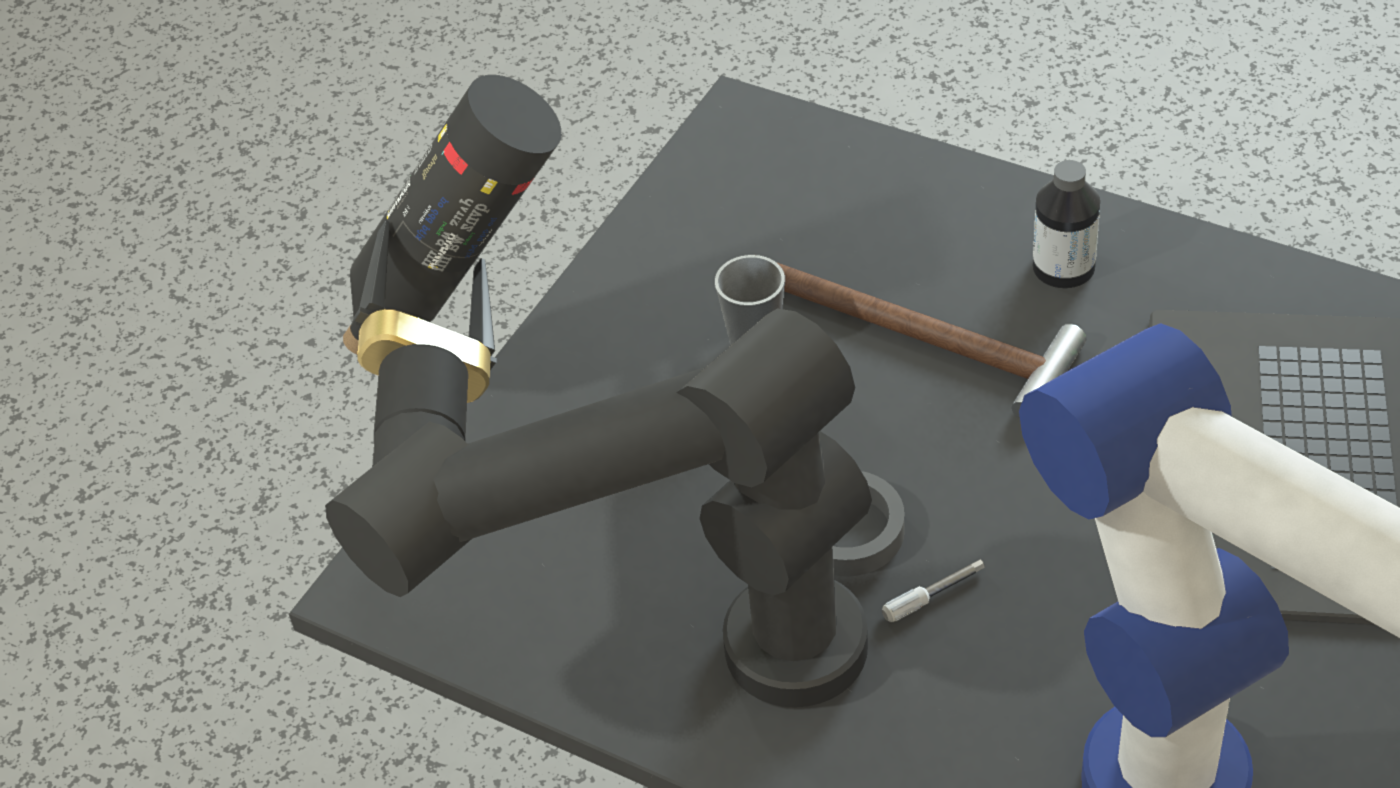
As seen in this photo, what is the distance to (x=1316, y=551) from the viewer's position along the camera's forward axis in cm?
150.0

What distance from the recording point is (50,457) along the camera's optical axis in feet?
10.126

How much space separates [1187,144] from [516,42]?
108.4 cm

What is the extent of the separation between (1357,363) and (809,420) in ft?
2.208

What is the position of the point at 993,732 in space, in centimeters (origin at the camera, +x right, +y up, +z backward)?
(24.4, -28.1, -185.1)

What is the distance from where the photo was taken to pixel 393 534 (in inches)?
65.88

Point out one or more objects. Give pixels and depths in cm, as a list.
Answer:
- screwdriver [924, 594]: 193.2 cm
- cup [748, 292]: 214.0 cm

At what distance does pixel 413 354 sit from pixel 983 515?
547 millimetres

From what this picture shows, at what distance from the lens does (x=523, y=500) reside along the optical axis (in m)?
1.691

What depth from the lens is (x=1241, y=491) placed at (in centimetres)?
151.7

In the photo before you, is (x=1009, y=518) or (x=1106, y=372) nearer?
(x=1106, y=372)

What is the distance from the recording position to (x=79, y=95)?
361.0 centimetres

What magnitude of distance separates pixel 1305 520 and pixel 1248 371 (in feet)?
1.958

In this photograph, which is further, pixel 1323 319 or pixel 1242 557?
pixel 1323 319

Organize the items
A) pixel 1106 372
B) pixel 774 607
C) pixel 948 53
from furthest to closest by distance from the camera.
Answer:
pixel 948 53
pixel 774 607
pixel 1106 372

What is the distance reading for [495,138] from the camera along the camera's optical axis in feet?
5.978

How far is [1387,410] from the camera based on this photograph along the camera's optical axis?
2.035m

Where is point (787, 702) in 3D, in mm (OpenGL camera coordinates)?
(74, -260, -1874)
